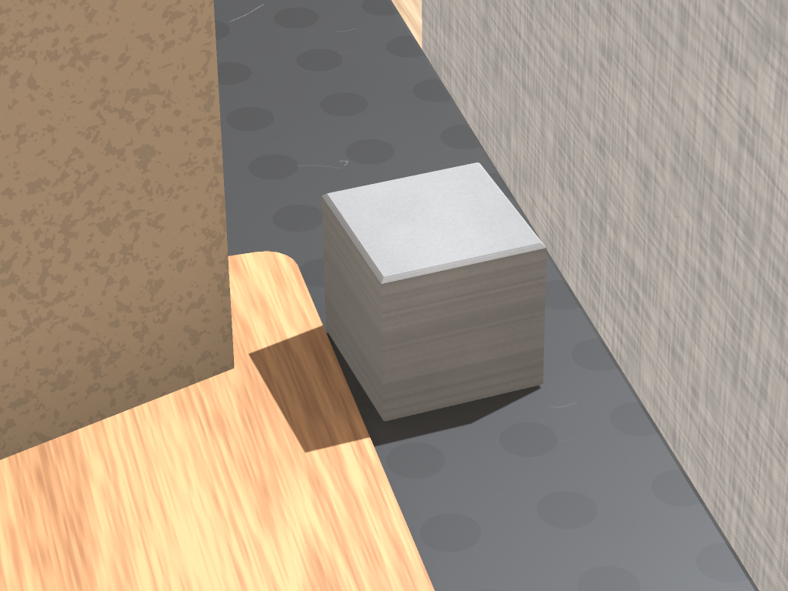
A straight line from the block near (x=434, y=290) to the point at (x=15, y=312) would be 104 millimeters long.
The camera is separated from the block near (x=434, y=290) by 647 millimeters.
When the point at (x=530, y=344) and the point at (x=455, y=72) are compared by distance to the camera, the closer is the point at (x=530, y=344).
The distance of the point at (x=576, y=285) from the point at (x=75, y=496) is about 881 millimeters.
